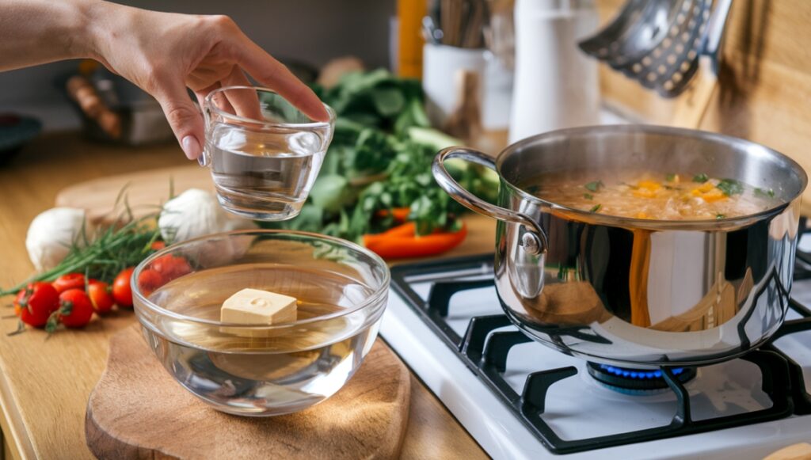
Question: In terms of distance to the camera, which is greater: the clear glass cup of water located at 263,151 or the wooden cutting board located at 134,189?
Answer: wooden cutting board

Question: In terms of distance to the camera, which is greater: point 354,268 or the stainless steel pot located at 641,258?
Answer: point 354,268

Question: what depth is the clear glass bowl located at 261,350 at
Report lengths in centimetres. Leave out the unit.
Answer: 94.2

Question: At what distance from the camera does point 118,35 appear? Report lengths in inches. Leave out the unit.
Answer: 39.6

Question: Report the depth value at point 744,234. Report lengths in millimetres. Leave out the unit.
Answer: 912

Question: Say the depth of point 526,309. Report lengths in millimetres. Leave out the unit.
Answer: 967

